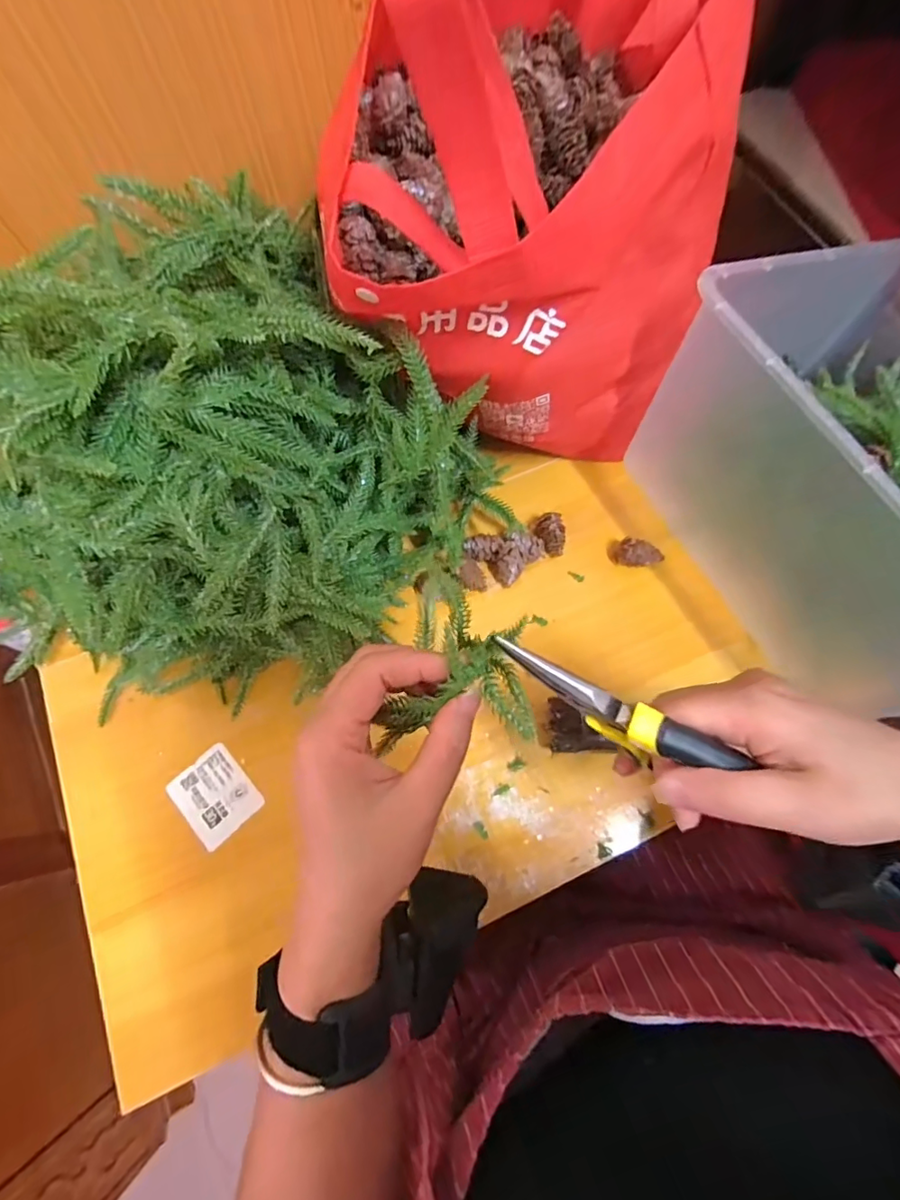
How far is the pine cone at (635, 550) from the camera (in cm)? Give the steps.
Opposite edges: (607, 551), (663, 553)
True span ≈ 4.4 cm
Span in the image = sqrt((663 - 607)^2 + (553 - 551)^2) = 56 px
Focal length ≈ 520 px
Distance = focal length * true span / span in the image = 520 * 4.4 / 56 = 40.9 cm
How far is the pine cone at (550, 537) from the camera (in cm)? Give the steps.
Opposite edges: (550, 512), (550, 557)
True span ≈ 3.7 cm
Span in the image = 557 - 512 = 45 px
Distance = focal length * true span / span in the image = 520 * 3.7 / 45 = 42.8 cm
